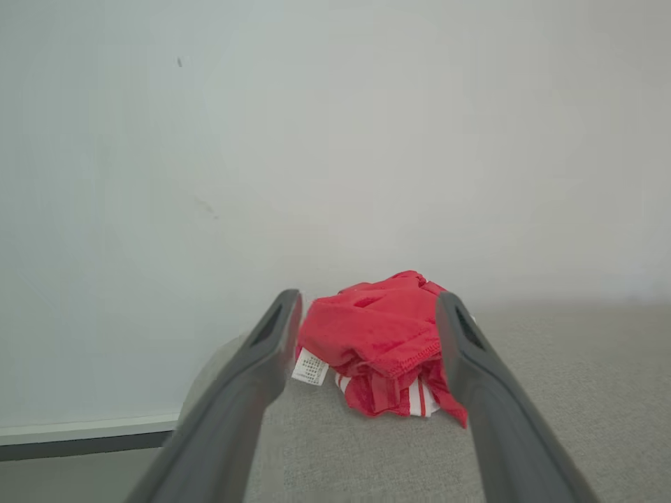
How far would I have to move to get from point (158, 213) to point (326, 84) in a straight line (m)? 0.261
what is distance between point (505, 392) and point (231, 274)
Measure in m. 0.474
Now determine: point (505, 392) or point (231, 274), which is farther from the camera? point (231, 274)
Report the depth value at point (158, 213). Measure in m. 0.454
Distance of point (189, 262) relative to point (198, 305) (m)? 0.070
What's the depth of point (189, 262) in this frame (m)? 0.486
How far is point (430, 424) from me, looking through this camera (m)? 0.255
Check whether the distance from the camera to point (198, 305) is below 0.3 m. no
